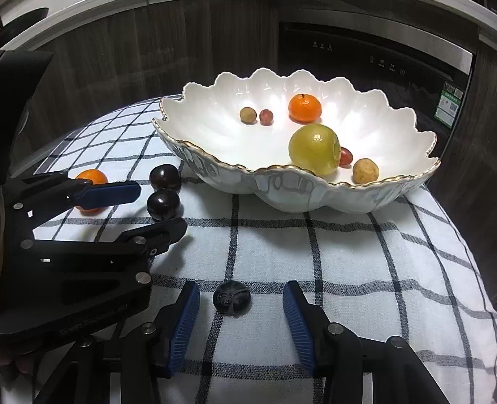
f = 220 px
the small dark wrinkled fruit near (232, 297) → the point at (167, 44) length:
68 centimetres.
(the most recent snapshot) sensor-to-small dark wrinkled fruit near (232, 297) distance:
12 centimetres.
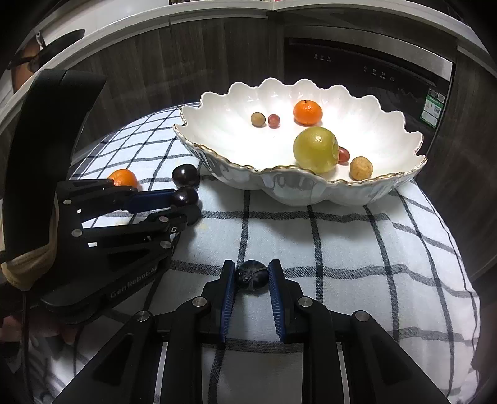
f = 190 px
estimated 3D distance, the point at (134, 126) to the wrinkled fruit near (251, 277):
43 centimetres.
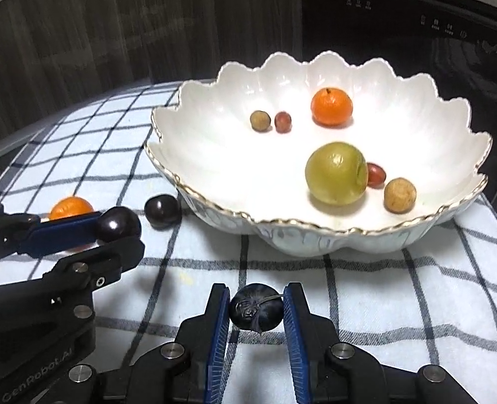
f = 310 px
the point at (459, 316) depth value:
15 centimetres.
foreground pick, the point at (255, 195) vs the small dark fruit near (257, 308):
The small dark fruit near (257, 308).
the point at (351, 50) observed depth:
60 centimetres.
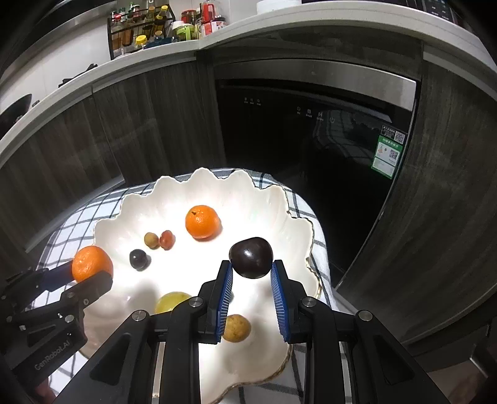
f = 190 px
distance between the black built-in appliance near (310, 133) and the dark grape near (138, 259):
39 centimetres.
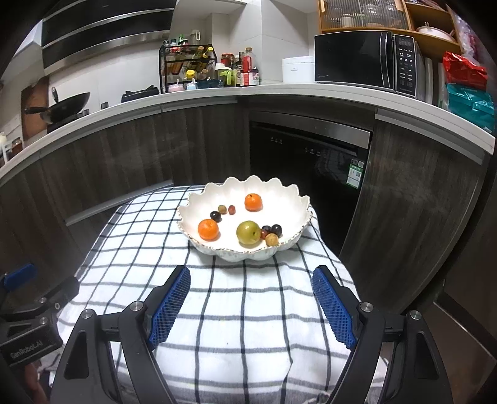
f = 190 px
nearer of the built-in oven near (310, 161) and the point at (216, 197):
The point at (216, 197).
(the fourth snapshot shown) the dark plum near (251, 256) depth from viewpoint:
11 centimetres.
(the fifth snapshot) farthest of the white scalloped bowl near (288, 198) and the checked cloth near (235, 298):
The white scalloped bowl.
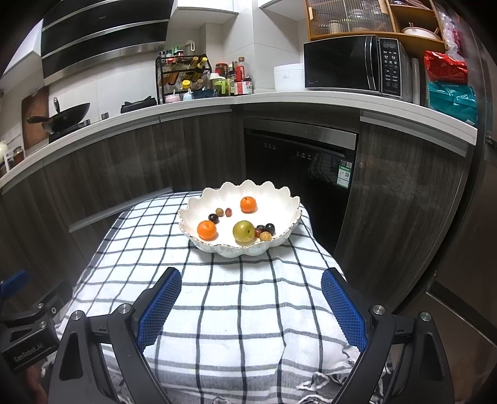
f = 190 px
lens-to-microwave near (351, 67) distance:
46 centimetres.
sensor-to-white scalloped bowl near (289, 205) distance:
46 centimetres.
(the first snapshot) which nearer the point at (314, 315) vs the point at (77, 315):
The point at (77, 315).
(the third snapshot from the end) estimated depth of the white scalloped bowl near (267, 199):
22 centimetres.
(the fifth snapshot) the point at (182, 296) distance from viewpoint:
10 centimetres.
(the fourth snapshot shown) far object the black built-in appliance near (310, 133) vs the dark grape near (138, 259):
The black built-in appliance.
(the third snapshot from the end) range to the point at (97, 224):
21 centimetres.
